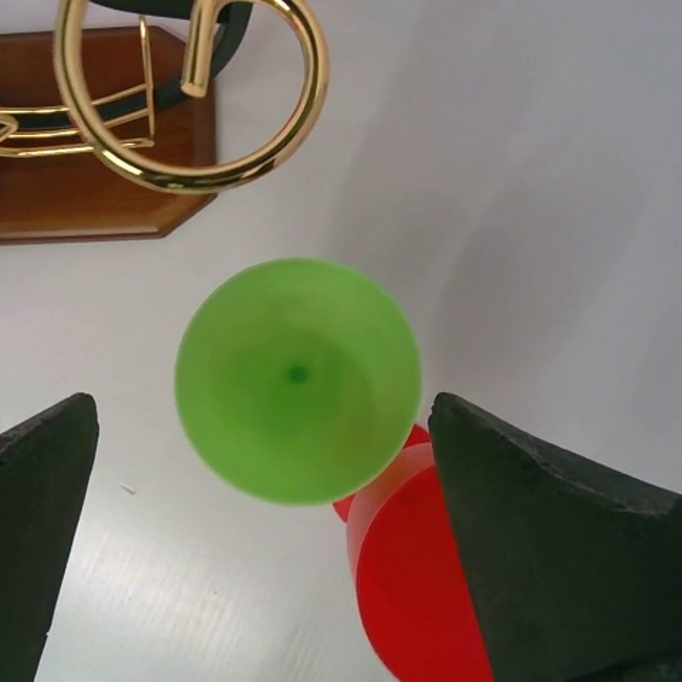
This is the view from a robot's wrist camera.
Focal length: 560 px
Looking down from my wrist, is the green cup off to my left? Answer in JSON.
=> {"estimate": false}
How far in front of the end effector tip, along its axis, is the green cup (cm)? Answer in JSON.
=> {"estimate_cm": 3.3}
